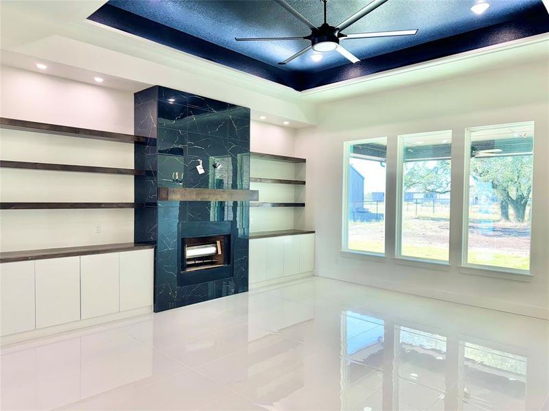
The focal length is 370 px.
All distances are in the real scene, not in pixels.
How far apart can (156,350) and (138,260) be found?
1357 millimetres

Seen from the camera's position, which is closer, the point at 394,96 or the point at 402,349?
the point at 402,349

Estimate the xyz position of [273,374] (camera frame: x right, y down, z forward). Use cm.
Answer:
(-1, 140, 306)

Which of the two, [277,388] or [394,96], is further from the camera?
[394,96]

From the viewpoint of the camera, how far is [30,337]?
3.72m

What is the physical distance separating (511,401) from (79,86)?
5341 mm

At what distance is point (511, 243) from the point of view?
16.0ft

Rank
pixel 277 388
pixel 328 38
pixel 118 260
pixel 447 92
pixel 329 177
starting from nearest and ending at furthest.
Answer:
pixel 277 388 → pixel 328 38 → pixel 118 260 → pixel 447 92 → pixel 329 177

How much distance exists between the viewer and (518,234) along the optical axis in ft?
15.8

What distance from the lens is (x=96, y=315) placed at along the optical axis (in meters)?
4.16

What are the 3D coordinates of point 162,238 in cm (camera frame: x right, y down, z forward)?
(-143, 42, 470)

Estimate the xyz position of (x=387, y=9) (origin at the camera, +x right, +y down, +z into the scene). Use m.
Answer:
(1.24, -2.16, 4.06)

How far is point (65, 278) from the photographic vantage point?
12.9ft

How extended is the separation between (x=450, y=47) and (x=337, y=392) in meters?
4.32

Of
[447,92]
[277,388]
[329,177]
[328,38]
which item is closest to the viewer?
[277,388]

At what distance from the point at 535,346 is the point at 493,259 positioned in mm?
1512

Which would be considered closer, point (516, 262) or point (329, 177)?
point (516, 262)

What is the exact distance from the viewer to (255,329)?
411 centimetres

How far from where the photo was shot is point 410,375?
10.1ft

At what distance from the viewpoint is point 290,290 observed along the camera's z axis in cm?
582

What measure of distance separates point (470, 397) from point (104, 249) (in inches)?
150

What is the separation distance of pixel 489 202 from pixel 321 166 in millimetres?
2850

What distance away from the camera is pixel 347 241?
260 inches
